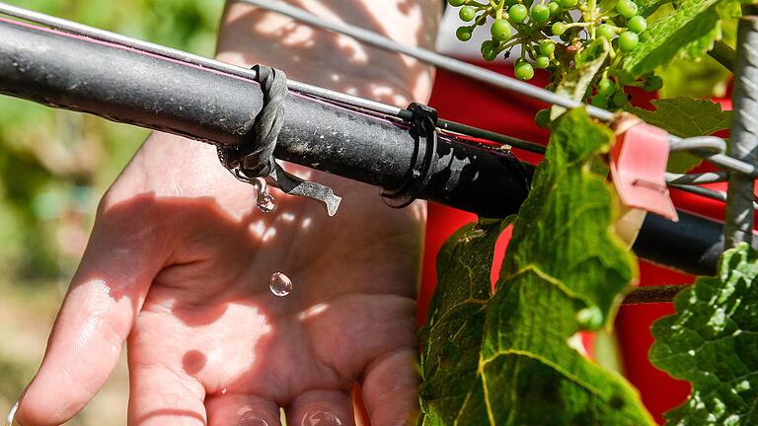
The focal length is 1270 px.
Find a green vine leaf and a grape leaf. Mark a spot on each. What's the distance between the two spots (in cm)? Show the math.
Green vine leaf: pixel (533, 305), depth: about 31.6 cm
Grape leaf: pixel (685, 123), depth: about 40.2 cm
Gap in the image plane: about 7.8 cm
Depth gap = 40.2 - 31.6 = 8.6 cm
Total distance = sqrt(gap in the image plane^2 + depth gap^2) = sqrt(7.8^2 + 8.6^2) = 11.6 cm
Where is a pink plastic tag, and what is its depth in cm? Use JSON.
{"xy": [643, 170], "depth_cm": 31.7}
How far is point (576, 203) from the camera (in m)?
0.309
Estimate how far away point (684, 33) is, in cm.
33.4
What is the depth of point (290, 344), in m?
0.464
